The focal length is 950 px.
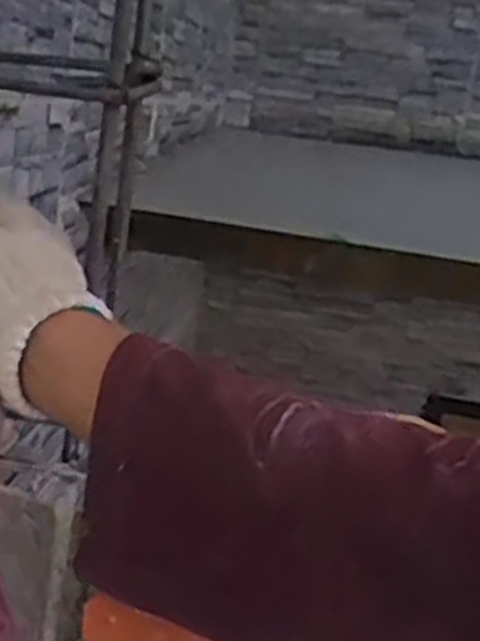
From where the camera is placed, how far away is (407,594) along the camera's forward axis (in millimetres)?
325

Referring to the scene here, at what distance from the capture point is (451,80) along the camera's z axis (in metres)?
1.776

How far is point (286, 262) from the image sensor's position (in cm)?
103.7

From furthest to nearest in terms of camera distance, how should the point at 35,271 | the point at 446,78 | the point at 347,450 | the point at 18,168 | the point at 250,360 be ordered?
the point at 250,360, the point at 446,78, the point at 18,168, the point at 35,271, the point at 347,450

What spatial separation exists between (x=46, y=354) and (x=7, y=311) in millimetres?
29

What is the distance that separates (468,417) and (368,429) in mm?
1710

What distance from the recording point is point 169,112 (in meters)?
1.355

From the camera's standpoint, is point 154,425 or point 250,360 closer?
point 154,425

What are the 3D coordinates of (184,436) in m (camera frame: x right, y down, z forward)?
(-0.023, 0.046, 0.381)

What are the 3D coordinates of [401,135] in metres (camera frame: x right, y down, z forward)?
(0.301, -0.349, 1.826)

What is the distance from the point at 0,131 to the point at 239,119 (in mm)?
1157

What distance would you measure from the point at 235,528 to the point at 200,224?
2.105ft

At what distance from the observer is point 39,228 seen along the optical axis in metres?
0.493

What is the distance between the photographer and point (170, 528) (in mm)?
378

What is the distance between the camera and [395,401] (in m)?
1.917

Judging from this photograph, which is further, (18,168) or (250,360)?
(250,360)

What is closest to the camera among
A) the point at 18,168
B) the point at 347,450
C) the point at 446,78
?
the point at 347,450

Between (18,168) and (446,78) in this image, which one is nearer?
(18,168)

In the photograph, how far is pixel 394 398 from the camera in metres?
1.899

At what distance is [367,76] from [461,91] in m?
0.171

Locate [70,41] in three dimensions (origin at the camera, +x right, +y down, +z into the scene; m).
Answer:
(-0.152, -0.252, 0.840)

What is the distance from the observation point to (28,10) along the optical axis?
726mm

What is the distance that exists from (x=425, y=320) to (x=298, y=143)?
42.5 centimetres
